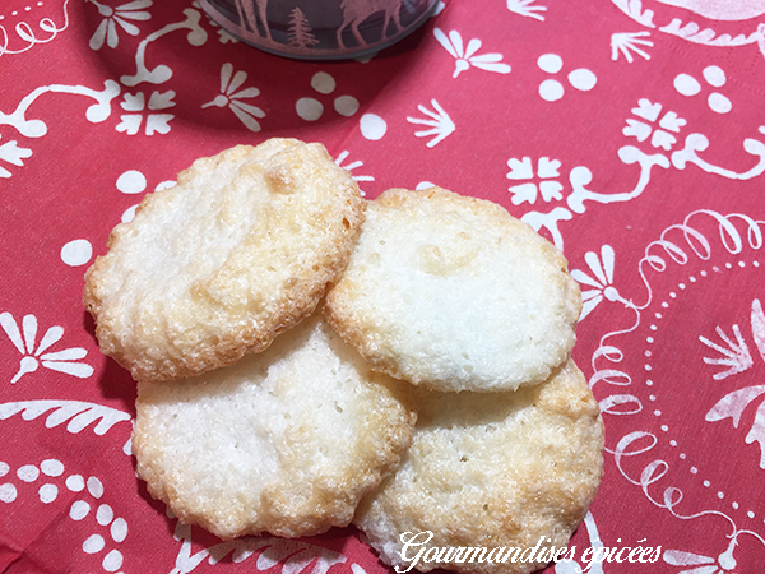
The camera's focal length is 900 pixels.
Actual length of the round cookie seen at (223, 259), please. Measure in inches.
Best guess, 3 inches.

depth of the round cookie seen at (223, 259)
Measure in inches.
8 inches or so.

